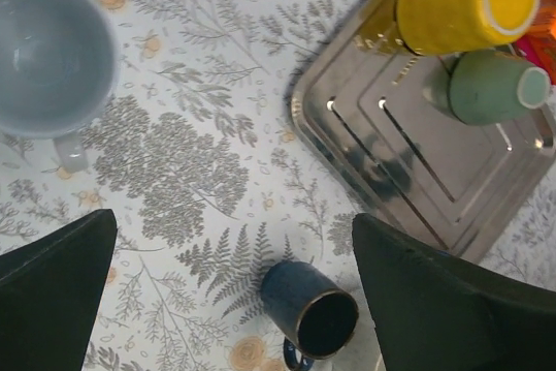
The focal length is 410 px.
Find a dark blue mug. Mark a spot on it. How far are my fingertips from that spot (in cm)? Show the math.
Where the fingertips would meet: at (232, 220), depth ~ 14.9 cm
Dark blue mug: at (321, 314), depth ~ 37.7 cm
Ahead = object depth - fingertip depth = 37.7 - 14.9 = 22.8 cm
Right of the fingertips ~ 8.1 cm
Down from the fingertips ~ 11.6 cm
Straight-line distance = sqrt(ahead**2 + right**2 + down**2) = sqrt(22.8**2 + 8.1**2 + 11.6**2) = 26.8 cm
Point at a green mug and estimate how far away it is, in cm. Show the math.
Location: (495, 87)
Edges: (499, 52), (499, 122)
Apparent span = 122 - 52 = 70 px
Physical span ~ 7.3 cm
Depth = focal length * physical span / apparent span = 410 * 7.3 / 70 = 42.8 cm
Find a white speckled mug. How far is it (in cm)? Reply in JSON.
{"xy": [25, 49], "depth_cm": 27.8}
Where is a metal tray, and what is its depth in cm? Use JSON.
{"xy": [447, 180], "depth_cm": 46.9}
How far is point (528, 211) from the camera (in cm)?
54.1
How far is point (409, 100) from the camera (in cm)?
42.4
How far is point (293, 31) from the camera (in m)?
0.360
